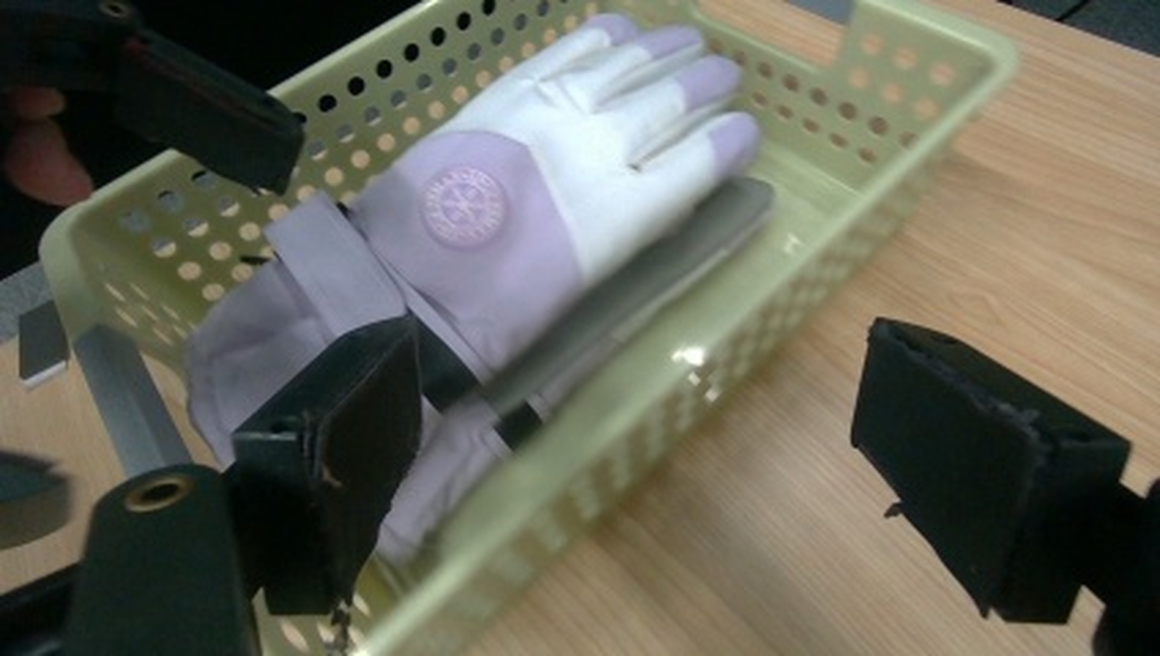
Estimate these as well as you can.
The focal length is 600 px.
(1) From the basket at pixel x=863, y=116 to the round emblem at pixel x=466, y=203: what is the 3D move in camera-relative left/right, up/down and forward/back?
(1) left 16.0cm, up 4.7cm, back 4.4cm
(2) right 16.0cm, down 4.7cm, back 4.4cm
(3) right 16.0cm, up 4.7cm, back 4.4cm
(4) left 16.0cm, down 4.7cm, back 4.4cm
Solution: (4) left 16.0cm, down 4.7cm, back 4.4cm
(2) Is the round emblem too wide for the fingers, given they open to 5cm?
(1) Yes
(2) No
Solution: (2) No
